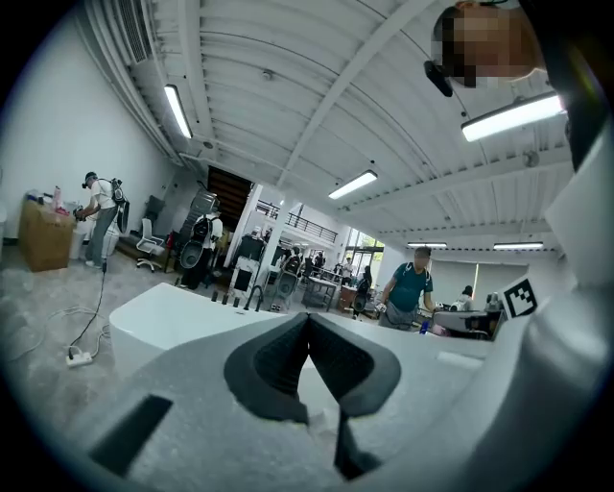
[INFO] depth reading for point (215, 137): 2.34 metres.
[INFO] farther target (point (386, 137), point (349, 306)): Point (349, 306).
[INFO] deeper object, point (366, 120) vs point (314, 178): Point (314, 178).
